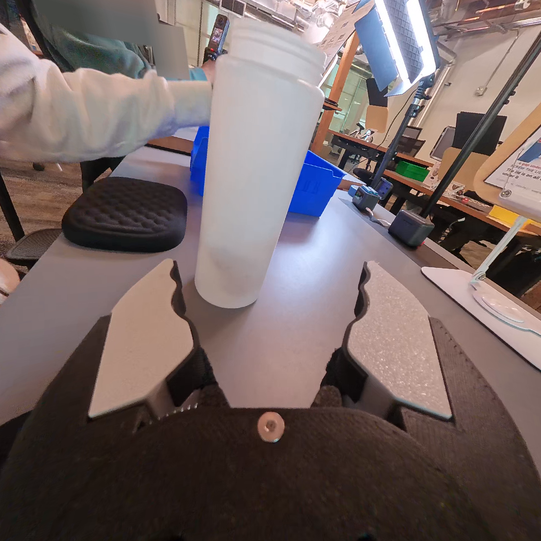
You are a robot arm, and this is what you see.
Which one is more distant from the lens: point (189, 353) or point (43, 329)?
Point (43, 329)

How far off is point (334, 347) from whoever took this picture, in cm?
Roughly 22.4 centimetres

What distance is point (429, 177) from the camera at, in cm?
Roughly 190.7 centimetres

